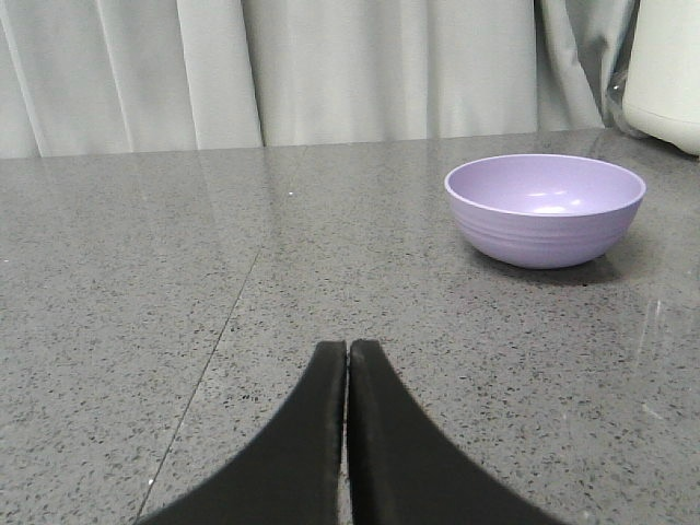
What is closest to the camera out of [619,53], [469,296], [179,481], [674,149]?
[179,481]

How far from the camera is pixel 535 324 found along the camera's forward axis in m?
0.330

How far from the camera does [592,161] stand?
437 mm

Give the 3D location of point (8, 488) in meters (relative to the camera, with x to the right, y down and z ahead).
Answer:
(-0.151, 0.109, 0.241)

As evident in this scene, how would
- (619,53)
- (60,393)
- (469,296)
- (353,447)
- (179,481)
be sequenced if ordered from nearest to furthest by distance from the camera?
(353,447) → (179,481) → (60,393) → (469,296) → (619,53)

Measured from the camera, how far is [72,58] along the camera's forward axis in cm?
74.6

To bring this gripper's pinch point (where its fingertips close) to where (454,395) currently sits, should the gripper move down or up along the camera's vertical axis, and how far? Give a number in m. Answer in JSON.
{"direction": "down", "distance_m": 0.048}

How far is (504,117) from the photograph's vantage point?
2.428ft

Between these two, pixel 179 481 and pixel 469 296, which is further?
pixel 469 296

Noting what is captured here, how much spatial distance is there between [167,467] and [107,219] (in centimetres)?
35.4

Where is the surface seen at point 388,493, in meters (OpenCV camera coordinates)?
(0.005, 0.029, 0.064)

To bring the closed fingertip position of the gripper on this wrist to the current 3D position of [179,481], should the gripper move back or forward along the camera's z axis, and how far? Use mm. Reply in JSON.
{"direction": "forward", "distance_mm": 119}

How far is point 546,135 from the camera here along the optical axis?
722 mm

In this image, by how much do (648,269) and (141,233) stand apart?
1.357 ft

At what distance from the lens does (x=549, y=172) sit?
461 mm

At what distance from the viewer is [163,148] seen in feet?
2.585

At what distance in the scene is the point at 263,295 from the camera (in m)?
0.379

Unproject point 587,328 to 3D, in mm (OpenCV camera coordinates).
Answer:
(142, 51, 325)

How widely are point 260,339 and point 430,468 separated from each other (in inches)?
10.68

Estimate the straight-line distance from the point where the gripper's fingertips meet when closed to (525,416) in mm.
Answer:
174

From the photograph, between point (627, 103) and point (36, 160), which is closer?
point (627, 103)

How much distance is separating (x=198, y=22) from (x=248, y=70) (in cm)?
8.5

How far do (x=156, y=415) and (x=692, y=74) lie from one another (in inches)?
22.59

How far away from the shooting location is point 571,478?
22.8cm

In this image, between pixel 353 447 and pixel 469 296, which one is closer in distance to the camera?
pixel 353 447

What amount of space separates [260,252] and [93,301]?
0.417 ft

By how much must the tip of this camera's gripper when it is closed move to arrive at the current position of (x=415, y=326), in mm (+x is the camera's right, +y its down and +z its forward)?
(40, 21, 212)
